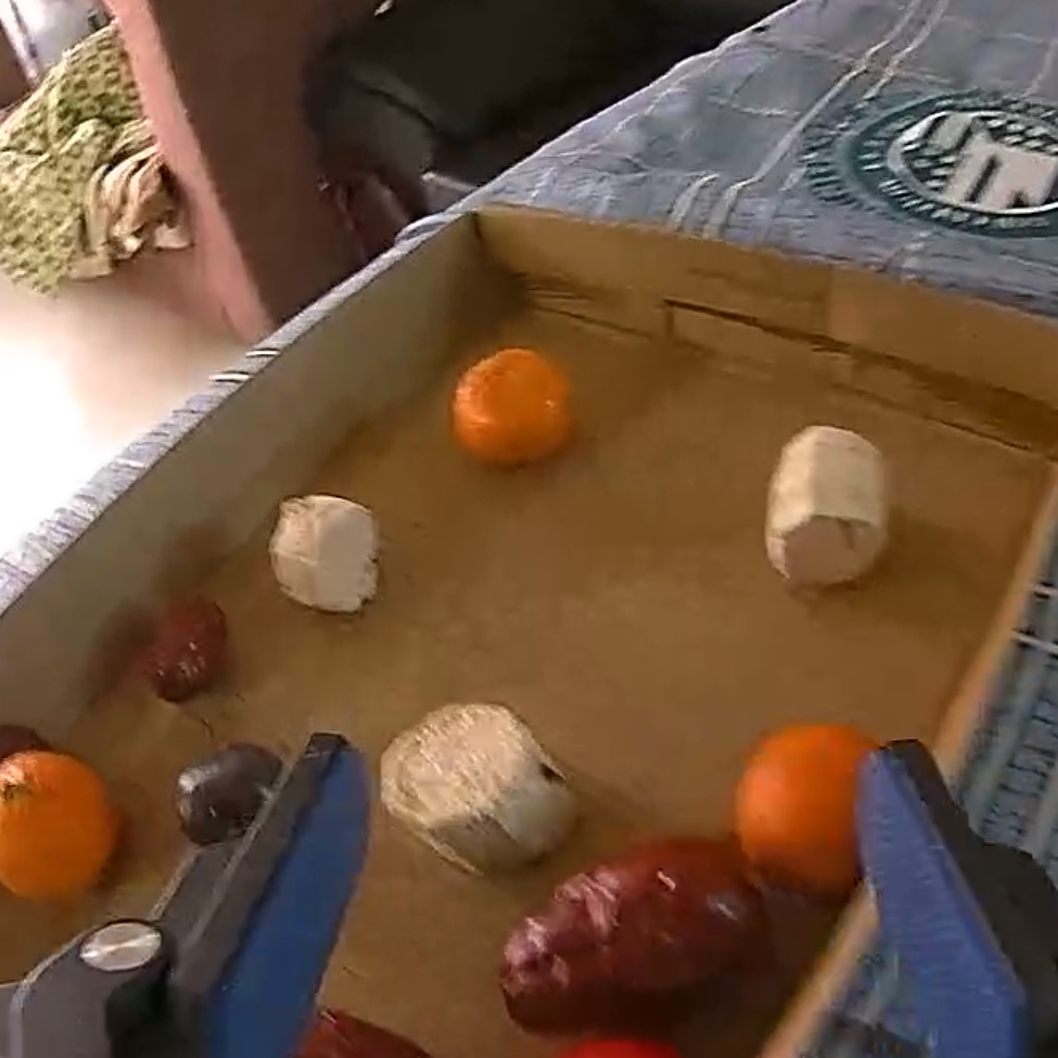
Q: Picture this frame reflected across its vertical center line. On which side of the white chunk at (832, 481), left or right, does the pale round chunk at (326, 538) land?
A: Right
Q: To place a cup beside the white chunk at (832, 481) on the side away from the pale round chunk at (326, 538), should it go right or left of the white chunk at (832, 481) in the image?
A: Right
